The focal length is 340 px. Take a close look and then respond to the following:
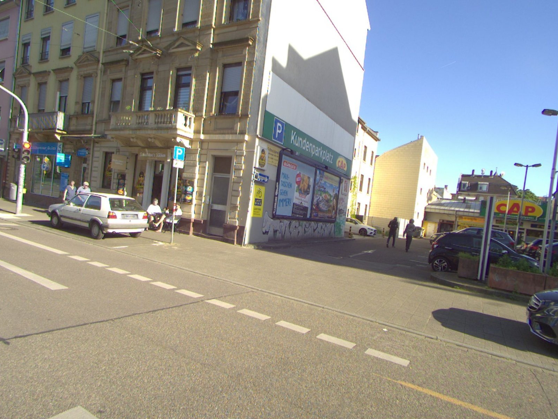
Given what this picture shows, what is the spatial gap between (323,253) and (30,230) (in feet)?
35.0

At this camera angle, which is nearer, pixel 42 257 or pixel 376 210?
pixel 42 257

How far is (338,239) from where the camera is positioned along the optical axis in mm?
21750

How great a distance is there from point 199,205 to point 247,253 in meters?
3.95

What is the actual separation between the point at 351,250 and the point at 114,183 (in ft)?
40.4

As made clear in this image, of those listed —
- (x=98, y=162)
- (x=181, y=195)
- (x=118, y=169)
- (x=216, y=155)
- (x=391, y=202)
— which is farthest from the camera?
(x=391, y=202)

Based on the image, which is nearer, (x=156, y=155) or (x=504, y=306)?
(x=504, y=306)

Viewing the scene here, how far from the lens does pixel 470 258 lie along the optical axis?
34.3 feet

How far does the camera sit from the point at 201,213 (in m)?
14.4

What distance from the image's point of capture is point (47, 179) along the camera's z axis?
23.3 m

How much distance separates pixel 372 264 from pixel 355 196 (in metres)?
26.4

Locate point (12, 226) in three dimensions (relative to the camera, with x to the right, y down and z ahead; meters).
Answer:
(-9.28, 0.55, 11.79)

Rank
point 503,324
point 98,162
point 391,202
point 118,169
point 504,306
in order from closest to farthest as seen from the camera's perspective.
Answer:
point 503,324, point 504,306, point 118,169, point 98,162, point 391,202

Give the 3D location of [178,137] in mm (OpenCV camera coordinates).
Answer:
(-4076, -2795, 13975)

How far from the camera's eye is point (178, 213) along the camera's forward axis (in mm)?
14001

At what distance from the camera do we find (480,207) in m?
51.6

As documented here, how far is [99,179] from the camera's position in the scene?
17971 mm

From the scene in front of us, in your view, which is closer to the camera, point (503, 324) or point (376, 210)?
point (503, 324)

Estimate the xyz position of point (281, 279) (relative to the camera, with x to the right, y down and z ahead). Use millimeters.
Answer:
(64, 1662, 8450)

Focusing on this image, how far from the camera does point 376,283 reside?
9.19 m

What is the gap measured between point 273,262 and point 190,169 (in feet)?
20.7

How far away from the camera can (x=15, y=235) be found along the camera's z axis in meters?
9.91

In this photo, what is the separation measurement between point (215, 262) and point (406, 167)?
39.8 meters
